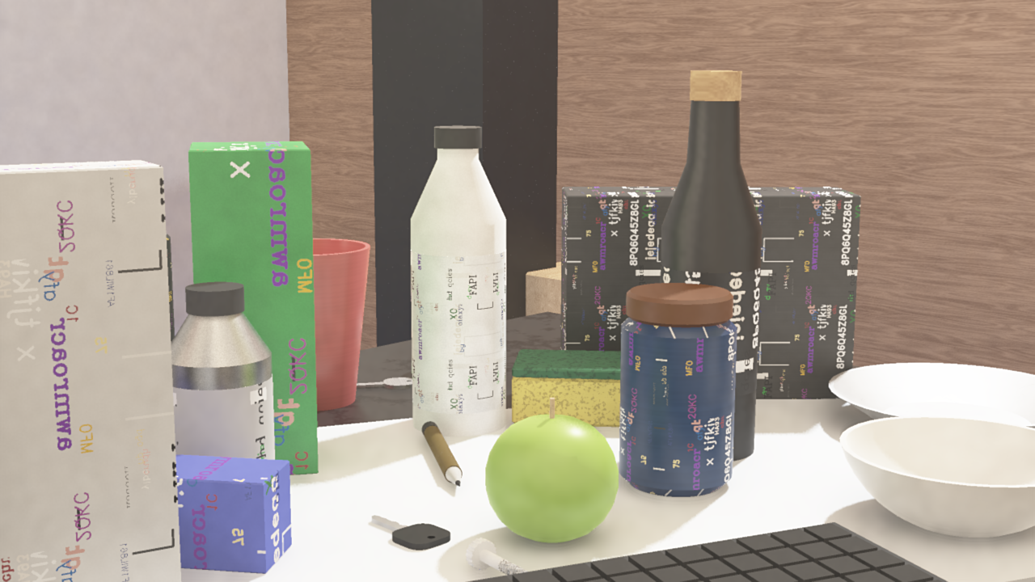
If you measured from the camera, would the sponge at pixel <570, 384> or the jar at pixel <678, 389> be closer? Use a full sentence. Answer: Looking at the sponge at pixel <570, 384> and the jar at pixel <678, 389>, what sits nearer the lens is the jar.
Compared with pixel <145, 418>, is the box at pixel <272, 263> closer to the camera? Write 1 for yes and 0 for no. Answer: 0
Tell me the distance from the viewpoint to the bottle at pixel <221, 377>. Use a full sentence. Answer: The estimated depth of the bottle at pixel <221, 377> from the camera is 0.675 meters.
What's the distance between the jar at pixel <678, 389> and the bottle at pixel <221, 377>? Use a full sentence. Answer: The jar at pixel <678, 389> and the bottle at pixel <221, 377> are 0.240 meters apart.
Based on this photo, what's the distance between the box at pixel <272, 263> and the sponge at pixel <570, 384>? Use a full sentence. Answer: The box at pixel <272, 263> and the sponge at pixel <570, 384> sit about 0.224 meters from each other.
